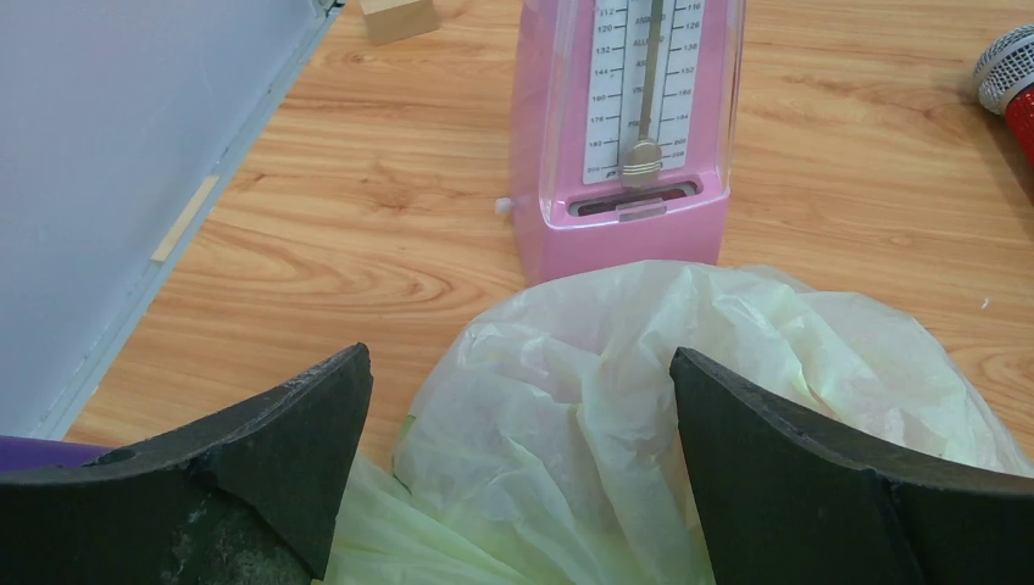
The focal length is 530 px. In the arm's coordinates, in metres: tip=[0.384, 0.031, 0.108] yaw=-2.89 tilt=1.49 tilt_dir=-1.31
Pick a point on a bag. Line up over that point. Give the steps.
Bag: pixel (610, 402)
Spot straight below the gripper: (524, 381)
Error right in the picture ≈ 0.025 m
Error up in the picture ≈ -0.010 m
Picture right, in the arm's axes = (cos(yaw), sin(yaw)) = (cos(-2.89), sin(-2.89)) = (-0.969, -0.249)
Picture up, in the arm's axes = (-sin(yaw), cos(yaw)) = (0.249, -0.969)
Move = error right × picture right + error up × picture up = 0.025 × (-0.969, -0.249) + (-0.010) × (0.249, -0.969) = (-0.027, 0.003) m
New position = tip + move = (0.384, 0.031) + (-0.027, 0.003) = (0.357, 0.034) m
Length of the move = √((-0.027)² + 0.003²) = 0.027 m
Lined up before the move (within 0.02 m)? 0.027 ≥ 0.02, so no
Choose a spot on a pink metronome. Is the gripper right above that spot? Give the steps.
Pink metronome: pixel (634, 134)
Spot straight below the gripper: (524, 381)
Error right in the picture ≈ 0.042 m
Error up in the picture ≈ 0.090 m
Picture right, in the arm's axes = (cos(yaw), sin(yaw)) = (cos(-2.89), sin(-2.89)) = (-0.969, -0.249)
Picture up, in the arm's axes = (-sin(yaw), cos(yaw)) = (0.249, -0.969)
Move = error right × picture right + error up × picture up = 0.042 × (-0.969, -0.249) + 0.090 × (0.249, -0.969) = (-0.018, -0.098) m
New position = tip + move = (0.384, 0.031) + (-0.018, -0.098) = (0.366, -0.067) m
Length of the move = √((-0.018)² + (-0.098)²) = 0.100 m
Lined up (within 0.02 m)? 0.100 ≥ 0.02, so no
